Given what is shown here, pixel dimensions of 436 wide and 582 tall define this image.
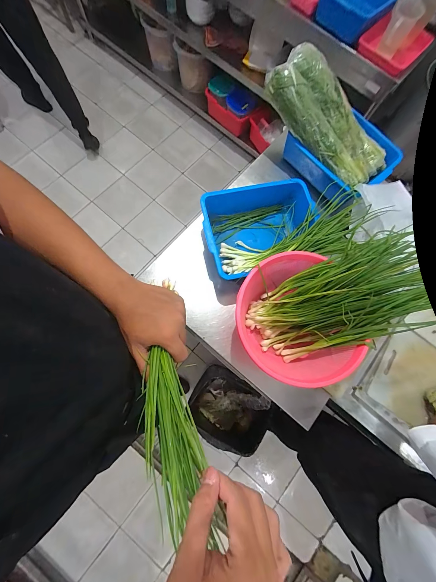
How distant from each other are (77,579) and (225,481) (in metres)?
1.643

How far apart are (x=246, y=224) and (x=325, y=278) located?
0.300 meters

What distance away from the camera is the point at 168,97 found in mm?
1825

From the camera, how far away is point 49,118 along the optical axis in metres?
1.744

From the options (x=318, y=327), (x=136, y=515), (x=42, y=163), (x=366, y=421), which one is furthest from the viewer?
(x=42, y=163)

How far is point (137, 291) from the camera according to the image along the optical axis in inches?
13.64

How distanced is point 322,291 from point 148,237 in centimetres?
138.3

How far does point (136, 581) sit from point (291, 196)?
5.893 ft

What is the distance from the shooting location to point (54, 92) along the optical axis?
1.503m

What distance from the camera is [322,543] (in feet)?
4.183

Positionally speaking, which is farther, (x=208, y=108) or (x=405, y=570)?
(x=208, y=108)

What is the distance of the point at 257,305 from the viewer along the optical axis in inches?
24.14

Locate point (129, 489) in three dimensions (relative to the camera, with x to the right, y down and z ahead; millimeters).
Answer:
(-466, 1044, 1215)

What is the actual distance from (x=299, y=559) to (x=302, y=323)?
5.206 ft

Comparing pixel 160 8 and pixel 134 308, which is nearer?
pixel 134 308

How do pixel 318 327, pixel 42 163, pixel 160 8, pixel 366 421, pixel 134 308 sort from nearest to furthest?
pixel 134 308
pixel 318 327
pixel 366 421
pixel 160 8
pixel 42 163

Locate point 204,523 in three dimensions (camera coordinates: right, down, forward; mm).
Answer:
(-12, 209, 207)

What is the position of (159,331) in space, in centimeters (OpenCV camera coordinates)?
(-8.2, 5.7, 32.2)

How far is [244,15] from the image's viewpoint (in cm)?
134.3

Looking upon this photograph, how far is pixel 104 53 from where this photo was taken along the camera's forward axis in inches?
76.03

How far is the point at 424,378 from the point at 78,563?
1.767m

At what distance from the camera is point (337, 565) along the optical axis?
123.5cm

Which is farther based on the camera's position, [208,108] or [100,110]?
[100,110]
